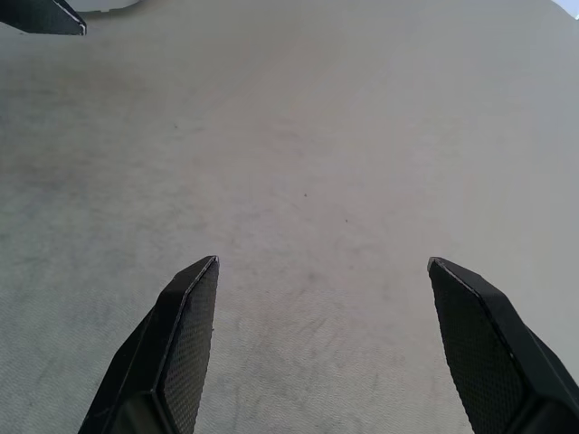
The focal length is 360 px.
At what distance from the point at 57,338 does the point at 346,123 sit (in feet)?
0.686

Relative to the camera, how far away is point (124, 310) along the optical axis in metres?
0.149

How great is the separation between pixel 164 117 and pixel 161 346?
0.183 meters

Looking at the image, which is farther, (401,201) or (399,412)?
(401,201)

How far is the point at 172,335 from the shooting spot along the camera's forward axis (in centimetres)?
7.1

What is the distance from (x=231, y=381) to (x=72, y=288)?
78mm

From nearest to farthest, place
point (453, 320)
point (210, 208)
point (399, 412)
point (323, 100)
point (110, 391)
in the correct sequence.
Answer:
1. point (110, 391)
2. point (453, 320)
3. point (399, 412)
4. point (210, 208)
5. point (323, 100)

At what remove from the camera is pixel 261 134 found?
22.9cm

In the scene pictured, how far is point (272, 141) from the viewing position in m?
0.227

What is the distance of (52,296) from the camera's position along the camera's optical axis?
0.147 metres

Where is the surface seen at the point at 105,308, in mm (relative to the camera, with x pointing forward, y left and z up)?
(148, 75, -39)

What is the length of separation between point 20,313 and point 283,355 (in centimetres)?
10.8

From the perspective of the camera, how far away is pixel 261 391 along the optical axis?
14.1 centimetres

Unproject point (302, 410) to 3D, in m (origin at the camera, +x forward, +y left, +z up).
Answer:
(0.140, -0.007, -0.077)

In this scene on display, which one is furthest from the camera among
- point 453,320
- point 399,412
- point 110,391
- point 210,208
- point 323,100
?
point 323,100

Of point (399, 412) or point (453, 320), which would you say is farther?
point (399, 412)

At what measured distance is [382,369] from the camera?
0.510 ft

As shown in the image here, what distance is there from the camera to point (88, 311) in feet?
0.479

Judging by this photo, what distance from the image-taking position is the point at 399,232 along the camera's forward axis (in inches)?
8.02

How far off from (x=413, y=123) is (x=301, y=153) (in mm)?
103

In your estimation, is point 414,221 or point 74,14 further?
point 414,221

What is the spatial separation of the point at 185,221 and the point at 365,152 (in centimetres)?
12.8

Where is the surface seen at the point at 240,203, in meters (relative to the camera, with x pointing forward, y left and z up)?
(0.194, 0.024, 0.006)
